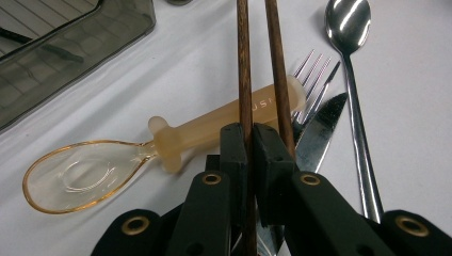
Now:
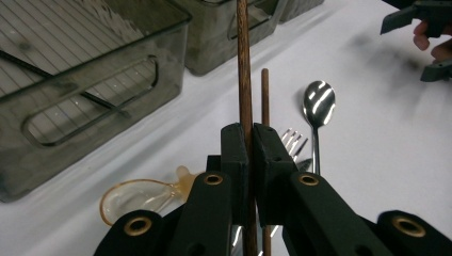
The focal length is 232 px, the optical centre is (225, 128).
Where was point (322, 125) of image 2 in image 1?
[355, 50]
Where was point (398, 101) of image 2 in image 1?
out of view
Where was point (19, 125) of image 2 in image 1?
out of view
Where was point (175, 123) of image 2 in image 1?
[149, 65]
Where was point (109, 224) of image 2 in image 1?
[53, 208]
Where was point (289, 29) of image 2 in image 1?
out of view
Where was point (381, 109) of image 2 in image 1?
[436, 23]
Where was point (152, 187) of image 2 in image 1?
[119, 150]
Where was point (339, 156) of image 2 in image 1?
[385, 87]
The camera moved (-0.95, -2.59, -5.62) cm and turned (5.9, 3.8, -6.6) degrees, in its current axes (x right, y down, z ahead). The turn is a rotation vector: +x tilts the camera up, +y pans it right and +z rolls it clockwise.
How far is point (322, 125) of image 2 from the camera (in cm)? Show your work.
In image 1: (355, 50)
Lens distortion: small
Corrected for the turn = (355, 50) rotated by (-5.9, -3.8, 6.6) degrees = (339, 91)
Disparity in y = 91 − 125 = -34 px
Pixels from centre = 91 − 128 = -37 px
Depth = (focal length × move down − pixels from centre × move ahead) / disparity = (232 × (-2.59) − (-37) × (-5.62)) / (-34) = (-600.88 − 207.94) / (-34) = -808.82 / (-34) = 23.8 cm
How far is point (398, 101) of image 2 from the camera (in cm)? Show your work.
In image 1: out of view, so can't triangulate
Depth ≈ 29.0 cm
